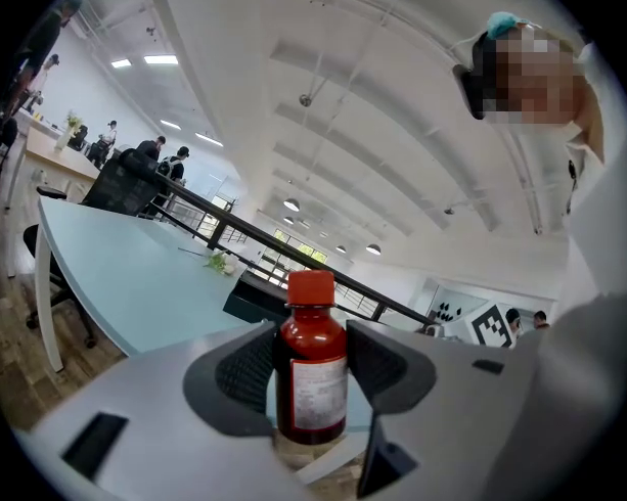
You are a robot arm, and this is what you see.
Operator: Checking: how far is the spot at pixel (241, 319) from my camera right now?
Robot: It's roughly 38.6 centimeters from the lens.
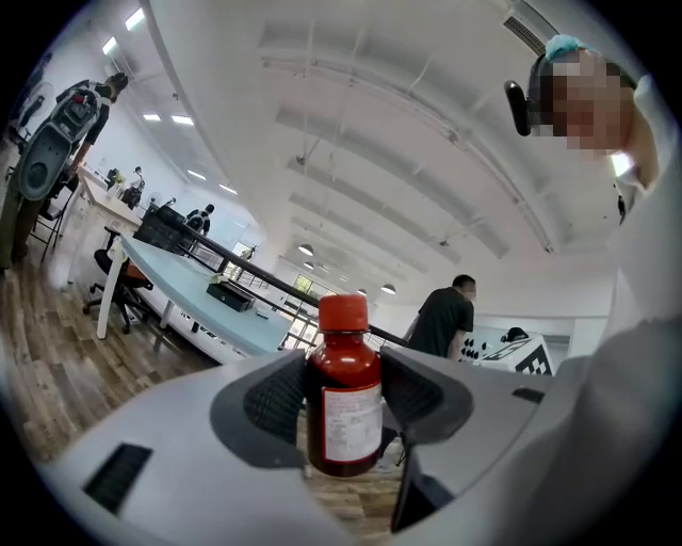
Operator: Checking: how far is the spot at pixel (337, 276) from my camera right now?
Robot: It's roughly 788.6 centimeters from the lens.
